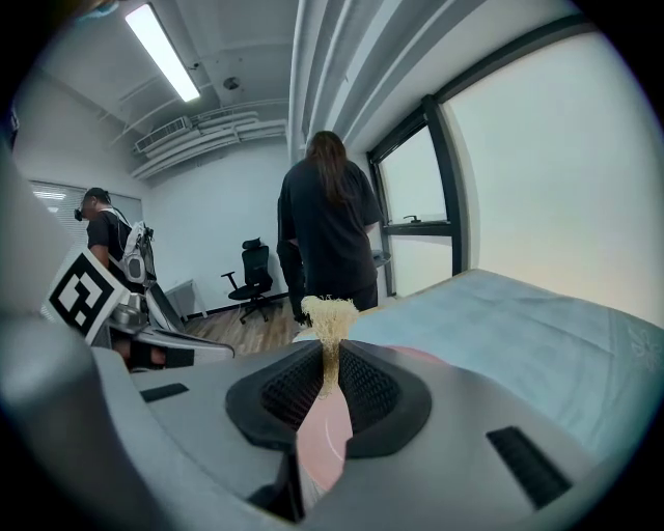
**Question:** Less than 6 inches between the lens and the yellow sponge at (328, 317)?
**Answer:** yes

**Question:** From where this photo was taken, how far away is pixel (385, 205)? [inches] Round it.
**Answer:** 62 inches

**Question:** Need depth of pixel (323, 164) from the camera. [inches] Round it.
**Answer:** 24 inches

